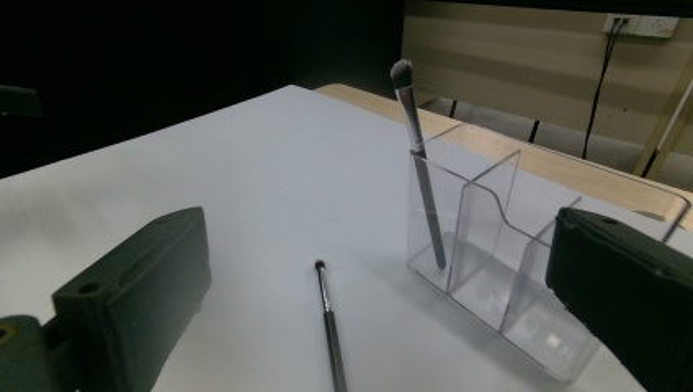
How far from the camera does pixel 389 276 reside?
0.269 m

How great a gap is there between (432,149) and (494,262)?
8.0 centimetres

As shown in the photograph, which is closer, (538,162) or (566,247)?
(566,247)

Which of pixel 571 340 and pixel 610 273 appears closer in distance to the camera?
pixel 610 273

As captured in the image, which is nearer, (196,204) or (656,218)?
(656,218)

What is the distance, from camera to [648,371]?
0.215 ft

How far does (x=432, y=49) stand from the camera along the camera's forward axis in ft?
5.193

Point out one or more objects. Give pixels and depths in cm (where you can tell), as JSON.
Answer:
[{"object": "clear divided holder", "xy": [505, 262]}, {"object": "thin black makeup brush", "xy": [329, 327], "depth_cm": 23.1}]

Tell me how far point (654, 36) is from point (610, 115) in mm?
262

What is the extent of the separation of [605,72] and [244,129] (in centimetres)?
118.9

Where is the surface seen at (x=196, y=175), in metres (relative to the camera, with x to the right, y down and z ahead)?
(-0.170, -0.022, 0.404)

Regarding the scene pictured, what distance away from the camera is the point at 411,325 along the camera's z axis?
0.234m

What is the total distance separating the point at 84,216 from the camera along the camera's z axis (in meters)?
0.354

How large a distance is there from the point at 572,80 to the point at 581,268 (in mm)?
1467

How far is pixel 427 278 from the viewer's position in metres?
0.261

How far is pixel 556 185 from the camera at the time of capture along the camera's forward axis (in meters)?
0.213

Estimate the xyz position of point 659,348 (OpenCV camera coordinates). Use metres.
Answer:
(0.056, 0.027, 0.063)

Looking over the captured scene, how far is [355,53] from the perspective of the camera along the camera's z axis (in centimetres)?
117.1
